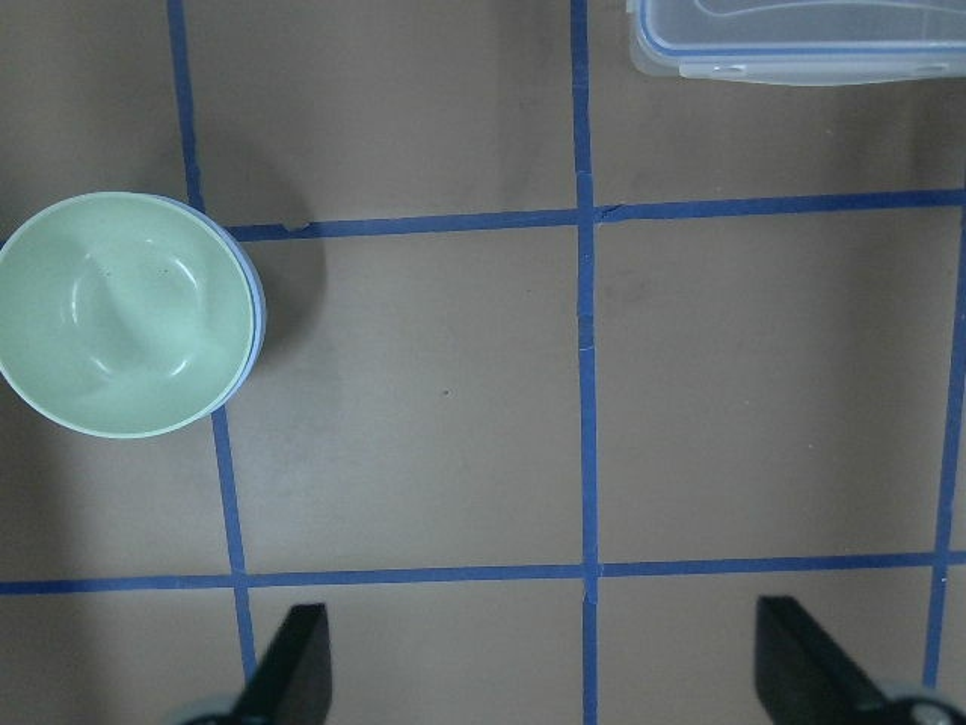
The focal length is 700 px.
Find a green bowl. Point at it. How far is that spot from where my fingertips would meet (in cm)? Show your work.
Where the fingertips would meet: pixel (537, 615), depth ≈ 16.0 cm
Green bowl: pixel (129, 305), depth ≈ 43.7 cm
Ahead = object depth − fingertip depth = 43.7 − 16.0 = 27.7 cm
Right of the fingertips ≈ -23.4 cm
Down from the fingertips ≈ -9.3 cm
Straight-line distance = √(ahead² + right² + down²) = √(27.7² + (-23.4)² + (-9.3)²) = 37.4 cm
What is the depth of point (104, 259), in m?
0.42
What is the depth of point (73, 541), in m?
0.49
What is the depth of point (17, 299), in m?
0.38
